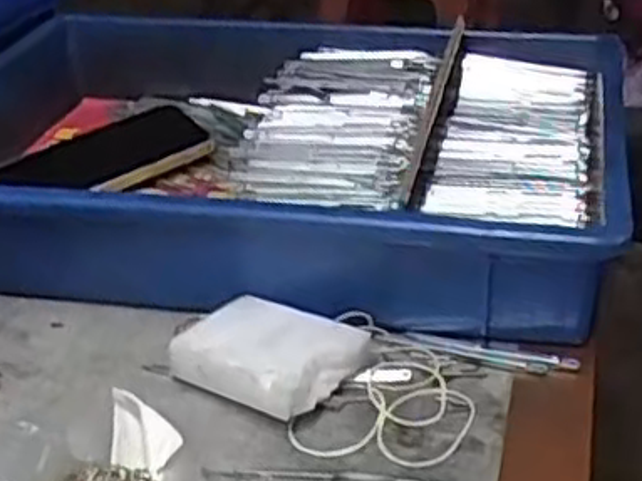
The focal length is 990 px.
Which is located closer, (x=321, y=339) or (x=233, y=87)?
(x=321, y=339)

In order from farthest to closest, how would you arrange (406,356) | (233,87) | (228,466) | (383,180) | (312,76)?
(233,87)
(312,76)
(383,180)
(406,356)
(228,466)

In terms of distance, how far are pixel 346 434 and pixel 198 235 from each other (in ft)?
0.427

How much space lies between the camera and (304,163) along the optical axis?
2.014 ft

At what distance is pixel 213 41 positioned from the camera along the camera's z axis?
73.8 cm

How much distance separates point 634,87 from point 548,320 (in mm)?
1687

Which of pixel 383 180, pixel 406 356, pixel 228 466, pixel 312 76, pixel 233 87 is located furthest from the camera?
pixel 233 87

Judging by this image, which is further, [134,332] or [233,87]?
[233,87]

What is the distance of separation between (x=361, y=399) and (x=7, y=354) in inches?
7.50

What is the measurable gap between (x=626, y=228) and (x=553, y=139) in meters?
0.144

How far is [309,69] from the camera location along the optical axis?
0.692m

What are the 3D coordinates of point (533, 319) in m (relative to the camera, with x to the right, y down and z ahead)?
(0.111, 0.041, 0.516)

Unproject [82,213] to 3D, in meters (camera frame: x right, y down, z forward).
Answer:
(-0.122, -0.014, 0.512)

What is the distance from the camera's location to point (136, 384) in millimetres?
504

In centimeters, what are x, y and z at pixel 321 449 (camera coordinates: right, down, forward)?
(0.0, 9.6, 45.7)

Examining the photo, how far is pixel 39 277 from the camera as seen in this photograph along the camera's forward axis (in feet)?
1.850

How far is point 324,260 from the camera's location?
1.690 feet

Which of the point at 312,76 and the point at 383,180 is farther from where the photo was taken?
the point at 312,76

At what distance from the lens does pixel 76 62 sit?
0.761m

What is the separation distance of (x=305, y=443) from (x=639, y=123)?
1836mm

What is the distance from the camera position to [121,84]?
0.769 meters

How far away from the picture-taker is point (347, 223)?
48.6 cm

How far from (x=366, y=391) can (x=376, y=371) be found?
12 mm
